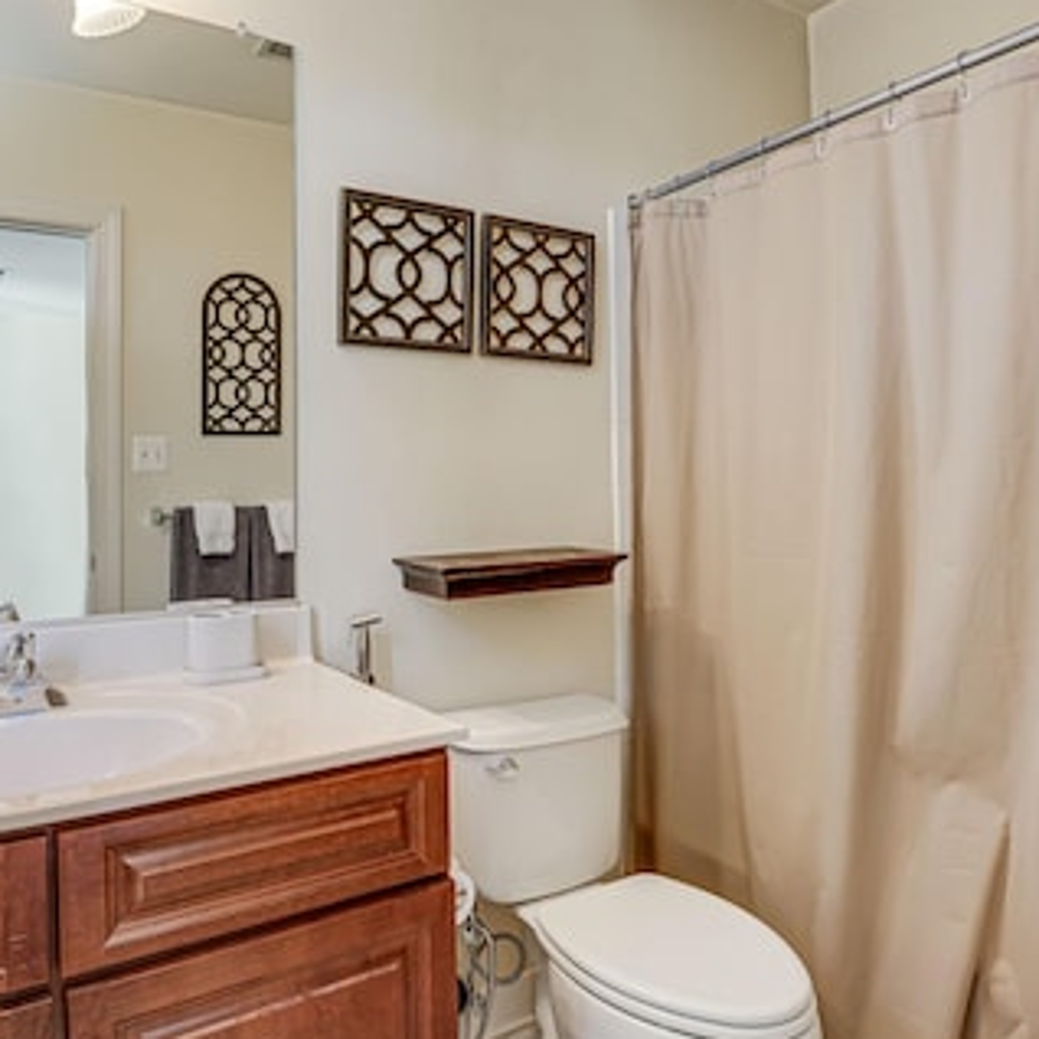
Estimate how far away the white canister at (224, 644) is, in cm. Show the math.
Endpoints: (186, 644), (258, 644)
Real size ≈ 11.9 cm
Size in pixels = 258 - 186 = 72 px
Focal length ≈ 850 px
Depth = focal length * real size / size in pixels = 850 * 11.9 / 72 = 140.5 cm
